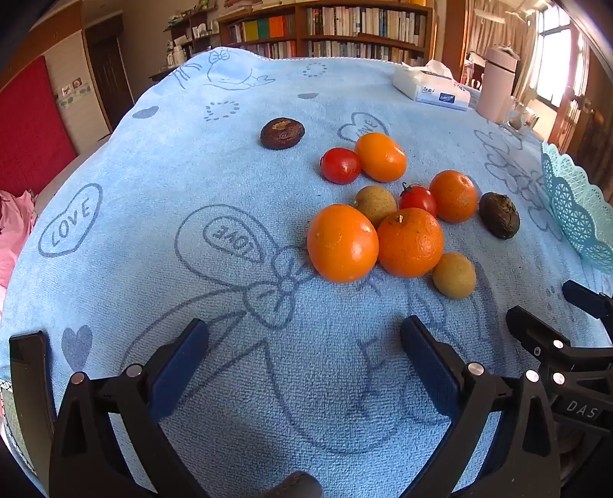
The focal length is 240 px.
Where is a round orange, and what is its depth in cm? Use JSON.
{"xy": [341, 237], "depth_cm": 10.7}
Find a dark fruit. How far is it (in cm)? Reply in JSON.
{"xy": [282, 132], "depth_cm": 19.3}
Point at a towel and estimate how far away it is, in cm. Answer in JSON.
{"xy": [184, 220], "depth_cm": 15.4}
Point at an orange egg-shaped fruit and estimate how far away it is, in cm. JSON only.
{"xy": [382, 156], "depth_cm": 15.8}
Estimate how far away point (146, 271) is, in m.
0.125
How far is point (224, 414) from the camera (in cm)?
8.3
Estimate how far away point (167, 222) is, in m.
0.151
